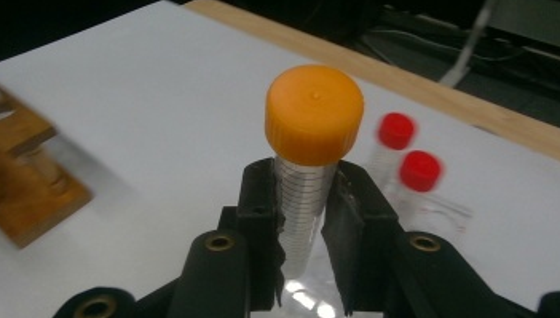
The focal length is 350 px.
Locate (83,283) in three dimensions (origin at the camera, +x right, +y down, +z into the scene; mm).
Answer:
(-146, 92, 248)

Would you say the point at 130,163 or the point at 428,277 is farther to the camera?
the point at 130,163

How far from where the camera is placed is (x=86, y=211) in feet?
0.959

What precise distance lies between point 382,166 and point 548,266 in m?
0.188

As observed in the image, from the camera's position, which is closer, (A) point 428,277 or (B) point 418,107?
(A) point 428,277

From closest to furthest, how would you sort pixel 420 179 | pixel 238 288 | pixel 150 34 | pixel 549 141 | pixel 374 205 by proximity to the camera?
1. pixel 238 288
2. pixel 374 205
3. pixel 420 179
4. pixel 549 141
5. pixel 150 34

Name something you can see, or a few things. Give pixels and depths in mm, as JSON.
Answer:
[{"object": "orange cap", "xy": [315, 115], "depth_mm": 60}]

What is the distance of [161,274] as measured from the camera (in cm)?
25.8

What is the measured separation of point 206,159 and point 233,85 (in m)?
0.131

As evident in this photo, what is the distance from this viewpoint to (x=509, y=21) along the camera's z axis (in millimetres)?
1470

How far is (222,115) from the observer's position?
0.395m

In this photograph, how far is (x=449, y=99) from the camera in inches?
18.73

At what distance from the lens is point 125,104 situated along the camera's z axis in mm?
401

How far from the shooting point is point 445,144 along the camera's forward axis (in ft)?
1.257

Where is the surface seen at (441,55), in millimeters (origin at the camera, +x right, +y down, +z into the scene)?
(827, -533, 1826)

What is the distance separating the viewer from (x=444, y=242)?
0.237 feet

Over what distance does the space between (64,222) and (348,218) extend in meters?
0.286

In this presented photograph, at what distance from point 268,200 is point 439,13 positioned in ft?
7.471
